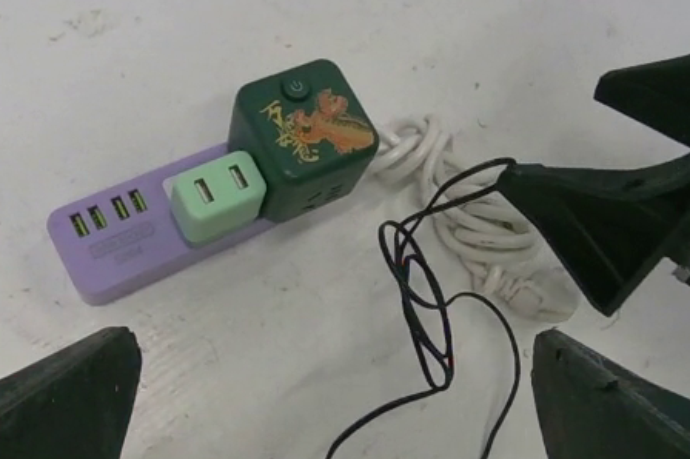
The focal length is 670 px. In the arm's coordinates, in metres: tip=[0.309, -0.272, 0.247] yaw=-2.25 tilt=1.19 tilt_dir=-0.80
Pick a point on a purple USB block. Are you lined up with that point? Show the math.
Purple USB block: at (120, 256)
Going straight down, the gripper lands at: (225, 411)
Offset right in the picture ≈ -0.060 m
Offset up in the picture ≈ 0.073 m
Picture right, in the arm's axes = (cos(yaw), sin(yaw)) = (cos(-2.25), sin(-2.25)) = (-0.628, -0.778)
Picture up, in the arm's axes = (-sin(yaw), cos(yaw)) = (0.778, -0.628)
Move = offset right * picture right + offset up * picture up = -0.060 * (-0.628, -0.778) + 0.073 * (0.778, -0.628) = (0.094, 0.001) m
New position = tip + move = (0.309, -0.272) + (0.094, 0.001) = (0.403, -0.271) m
Length of the move = sqrt(0.094^2 + 0.001^2) = 0.094 m
Lined up (within 0.02 m)? 0.094 >= 0.02, so no
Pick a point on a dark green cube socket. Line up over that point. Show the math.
Dark green cube socket: at (302, 127)
Going straight down, the gripper lands at: (225, 411)
Offset right in the picture ≈ 0.018 m
Offset up in the picture ≈ 0.125 m
Picture right, in the arm's axes = (cos(yaw), sin(yaw)) = (cos(-2.25), sin(-2.25)) = (-0.628, -0.778)
Picture up, in the arm's axes = (-sin(yaw), cos(yaw)) = (0.778, -0.628)
Move = offset right * picture right + offset up * picture up = 0.018 * (-0.628, -0.778) + 0.125 * (0.778, -0.628) = (0.086, -0.093) m
New position = tip + move = (0.309, -0.272) + (0.086, -0.093) = (0.395, -0.365) m
Length of the move = sqrt(0.086^2 + (-0.093)^2) = 0.127 m
Lined up already (within 0.02 m)? 0.127 >= 0.02, so no
